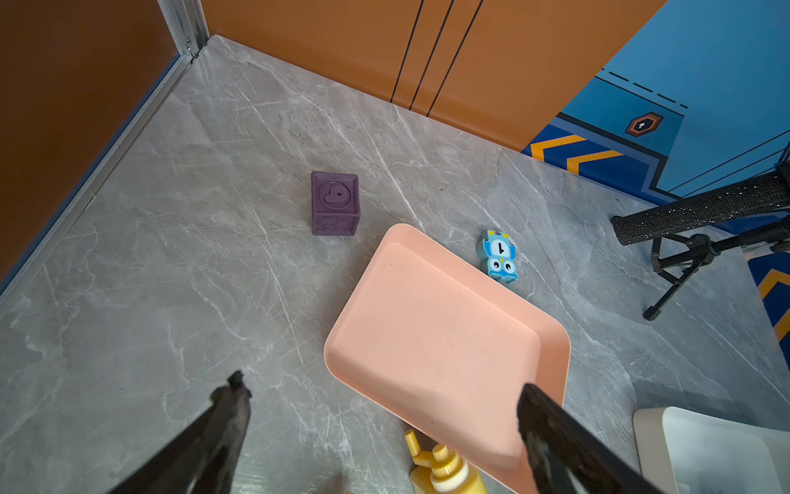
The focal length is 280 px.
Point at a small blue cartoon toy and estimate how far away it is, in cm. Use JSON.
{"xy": [495, 245], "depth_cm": 40.0}
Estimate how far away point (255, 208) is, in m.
0.347
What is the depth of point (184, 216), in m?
0.322
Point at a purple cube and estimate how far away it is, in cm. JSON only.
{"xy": [335, 187], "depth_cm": 32.7}
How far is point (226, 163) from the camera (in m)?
0.359
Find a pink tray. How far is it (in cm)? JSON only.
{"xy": [437, 342], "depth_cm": 34.3}
